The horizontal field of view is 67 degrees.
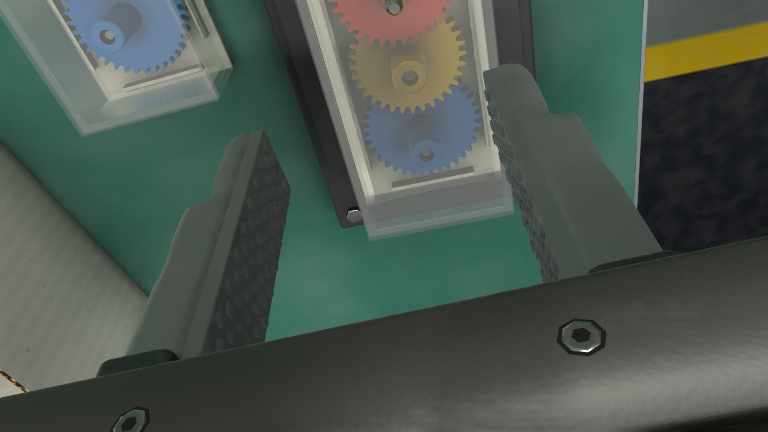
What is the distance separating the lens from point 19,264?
0.256 meters

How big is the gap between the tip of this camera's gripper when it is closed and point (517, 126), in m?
0.044

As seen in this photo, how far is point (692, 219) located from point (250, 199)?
54.91 inches

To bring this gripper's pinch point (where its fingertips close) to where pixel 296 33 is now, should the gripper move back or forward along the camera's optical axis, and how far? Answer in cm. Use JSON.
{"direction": "forward", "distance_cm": 6.3}

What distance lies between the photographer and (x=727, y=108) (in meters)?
1.147

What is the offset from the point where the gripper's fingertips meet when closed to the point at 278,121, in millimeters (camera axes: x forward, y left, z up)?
(117, 48, 22)

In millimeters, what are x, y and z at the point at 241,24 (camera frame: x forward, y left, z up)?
(240, 59, 79)

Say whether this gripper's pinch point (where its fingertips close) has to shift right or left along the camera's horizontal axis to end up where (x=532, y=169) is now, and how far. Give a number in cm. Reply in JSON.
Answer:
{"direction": "right", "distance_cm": 2.8}

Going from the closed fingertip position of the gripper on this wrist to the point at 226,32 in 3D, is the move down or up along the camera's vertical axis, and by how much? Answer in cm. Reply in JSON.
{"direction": "up", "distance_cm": 5.5}

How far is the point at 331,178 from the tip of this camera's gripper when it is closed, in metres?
0.109

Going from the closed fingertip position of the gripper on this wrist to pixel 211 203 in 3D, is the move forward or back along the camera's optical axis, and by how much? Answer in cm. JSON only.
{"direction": "back", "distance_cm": 2.7}

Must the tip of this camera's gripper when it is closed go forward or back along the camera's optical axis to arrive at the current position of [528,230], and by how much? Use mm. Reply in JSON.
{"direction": "back", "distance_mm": 39}

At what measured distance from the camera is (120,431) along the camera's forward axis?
0.065 metres

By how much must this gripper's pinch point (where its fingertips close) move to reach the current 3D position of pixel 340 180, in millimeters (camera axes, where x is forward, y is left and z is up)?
(108, 18, -6)

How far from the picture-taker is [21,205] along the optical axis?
268 mm

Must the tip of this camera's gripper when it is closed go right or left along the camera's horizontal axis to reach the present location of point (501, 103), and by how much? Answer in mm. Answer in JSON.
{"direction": "right", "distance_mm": 26}

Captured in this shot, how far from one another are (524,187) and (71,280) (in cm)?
25.1

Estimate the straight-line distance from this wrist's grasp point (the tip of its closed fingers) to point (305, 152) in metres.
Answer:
0.133

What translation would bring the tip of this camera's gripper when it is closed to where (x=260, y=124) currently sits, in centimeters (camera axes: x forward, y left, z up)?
(11.7, 5.6, 2.1)

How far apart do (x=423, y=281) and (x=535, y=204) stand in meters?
0.238
